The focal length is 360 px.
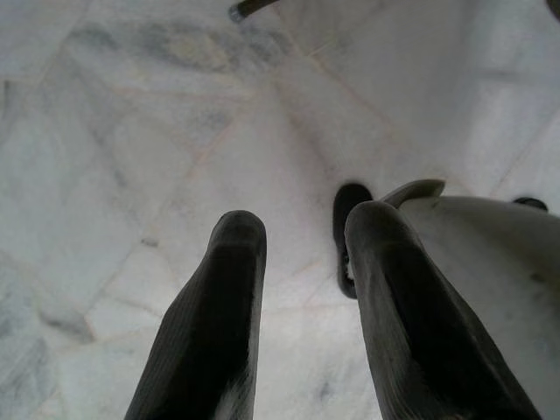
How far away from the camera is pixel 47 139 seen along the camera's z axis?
653mm

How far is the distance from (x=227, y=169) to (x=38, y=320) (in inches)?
18.76

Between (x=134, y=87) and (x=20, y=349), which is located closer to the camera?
(x=134, y=87)

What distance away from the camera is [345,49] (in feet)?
1.938

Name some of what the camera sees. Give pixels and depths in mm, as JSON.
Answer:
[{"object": "pale tiled floor", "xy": [131, 131], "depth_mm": 634}]

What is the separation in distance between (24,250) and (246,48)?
22.06 inches

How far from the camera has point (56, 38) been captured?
63.5cm

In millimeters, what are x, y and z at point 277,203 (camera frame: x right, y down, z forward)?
(-6, -7, 620)

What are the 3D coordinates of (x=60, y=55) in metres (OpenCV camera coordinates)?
(-0.394, -0.272, 0.637)

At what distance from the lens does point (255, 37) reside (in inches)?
23.61

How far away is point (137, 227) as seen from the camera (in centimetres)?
64.8

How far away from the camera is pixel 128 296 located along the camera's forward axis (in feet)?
2.170

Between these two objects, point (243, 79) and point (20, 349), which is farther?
point (20, 349)

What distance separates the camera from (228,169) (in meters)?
0.622

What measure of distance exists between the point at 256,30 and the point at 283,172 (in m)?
0.243

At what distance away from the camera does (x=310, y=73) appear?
1.963ft

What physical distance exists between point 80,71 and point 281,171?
0.401 m
